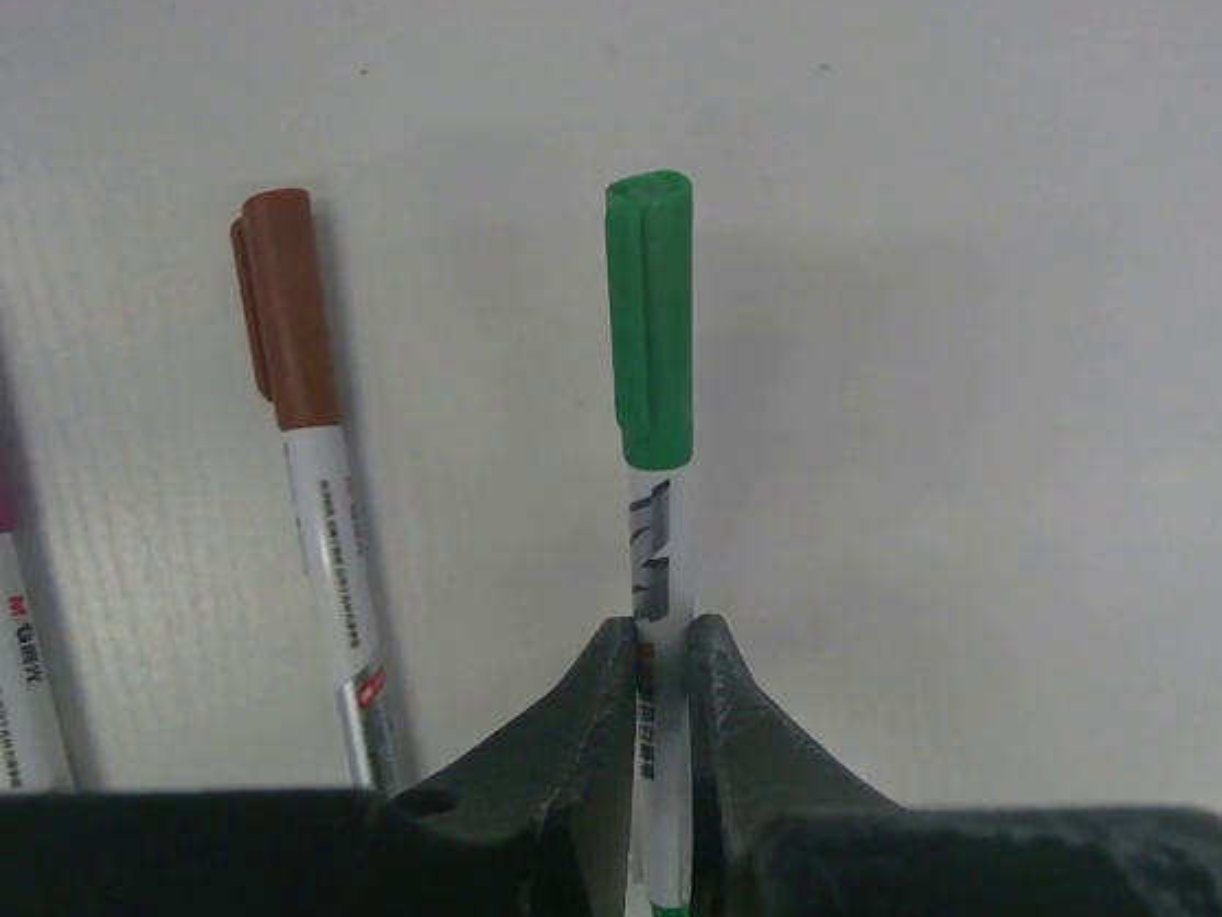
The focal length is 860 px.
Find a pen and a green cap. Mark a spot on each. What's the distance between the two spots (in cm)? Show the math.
Pen: at (275, 240), depth ~ 14.6 cm
Green cap: at (646, 207), depth ~ 11.0 cm
Gap in the image plane ~ 6.7 cm
Depth gap = 14.6 - 11.0 = 3.6 cm
Total distance = sqrt(gap in the image plane**2 + depth gap**2) = sqrt(6.7**2 + 3.6**2) = 7.6 cm
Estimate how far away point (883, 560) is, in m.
0.191
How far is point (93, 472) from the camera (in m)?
0.147
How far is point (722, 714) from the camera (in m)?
0.099
